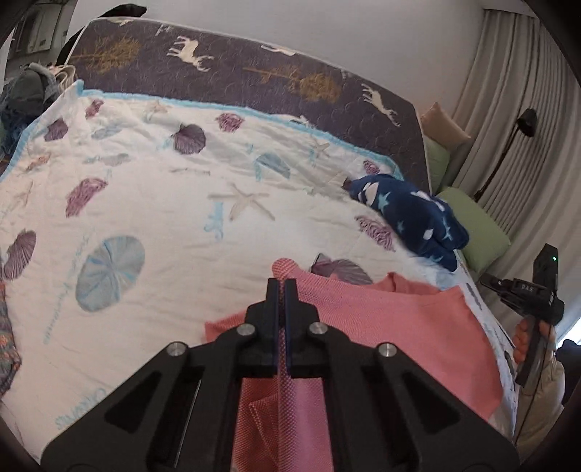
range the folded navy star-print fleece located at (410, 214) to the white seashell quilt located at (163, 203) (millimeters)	443
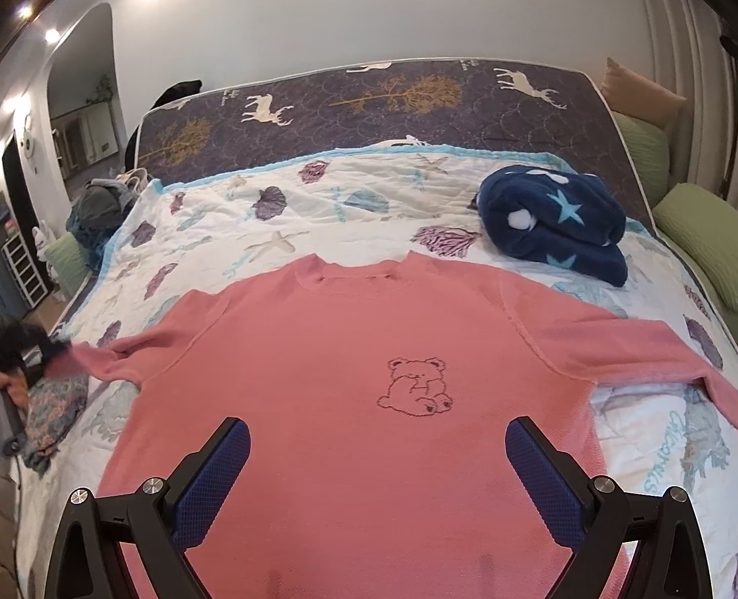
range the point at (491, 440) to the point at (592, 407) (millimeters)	86
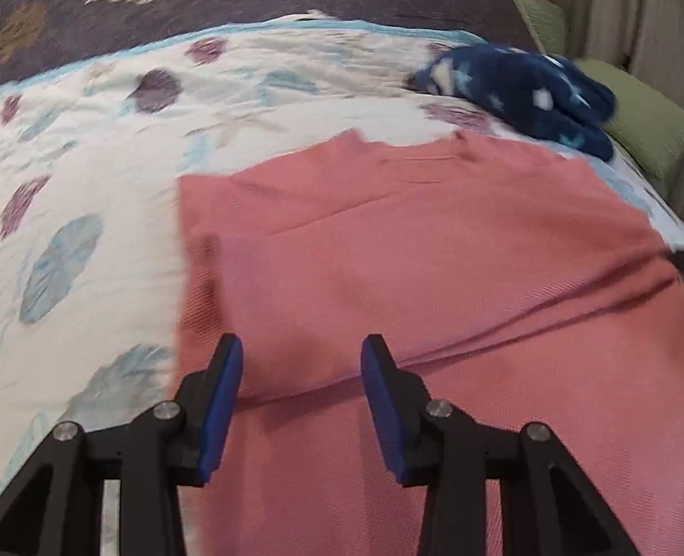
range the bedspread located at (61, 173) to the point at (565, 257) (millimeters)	527
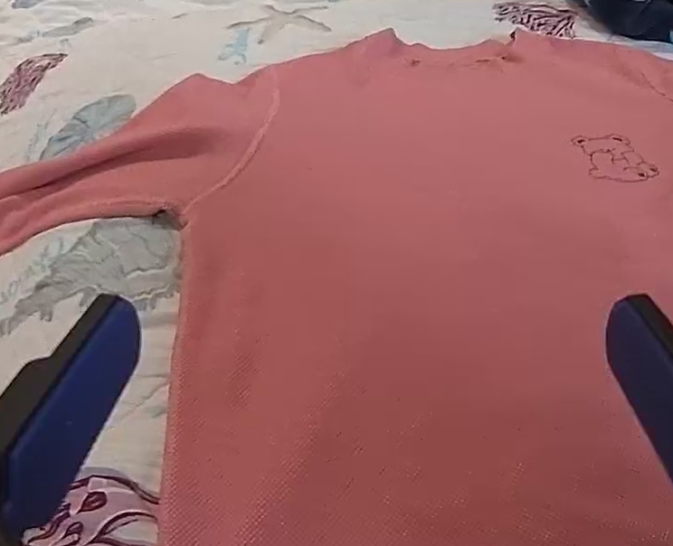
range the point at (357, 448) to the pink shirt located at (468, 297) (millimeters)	87
